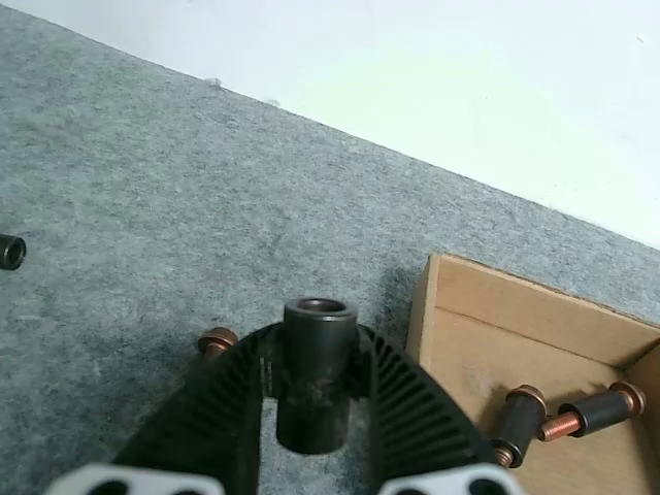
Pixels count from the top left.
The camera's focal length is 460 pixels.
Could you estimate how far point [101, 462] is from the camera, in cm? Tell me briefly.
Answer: Point [101, 462] has a depth from the camera of 18 centimetres.
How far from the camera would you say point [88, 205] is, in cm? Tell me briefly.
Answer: The range from the camera to point [88, 205] is 29 centimetres.
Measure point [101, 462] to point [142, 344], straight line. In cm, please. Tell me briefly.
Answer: The actual distance between point [101, 462] and point [142, 344] is close to 6 centimetres.
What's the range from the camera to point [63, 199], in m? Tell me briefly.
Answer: Measured from the camera, point [63, 199] is 0.29 metres away.
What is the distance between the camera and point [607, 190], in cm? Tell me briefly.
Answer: The camera is separated from point [607, 190] by 43 centimetres.
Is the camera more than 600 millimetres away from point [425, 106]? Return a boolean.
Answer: False
